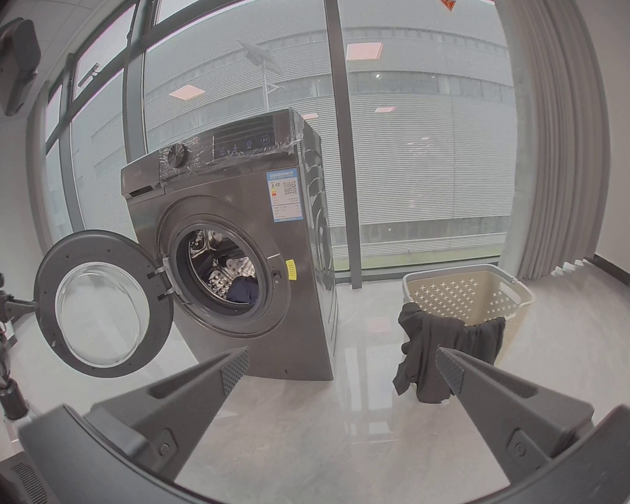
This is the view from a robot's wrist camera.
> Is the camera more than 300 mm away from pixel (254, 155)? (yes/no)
yes
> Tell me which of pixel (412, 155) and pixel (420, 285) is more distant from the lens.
pixel (412, 155)
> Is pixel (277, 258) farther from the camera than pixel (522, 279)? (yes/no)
no
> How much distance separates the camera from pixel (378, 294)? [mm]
approx. 1135 mm
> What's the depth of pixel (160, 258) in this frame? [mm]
approx. 576 mm
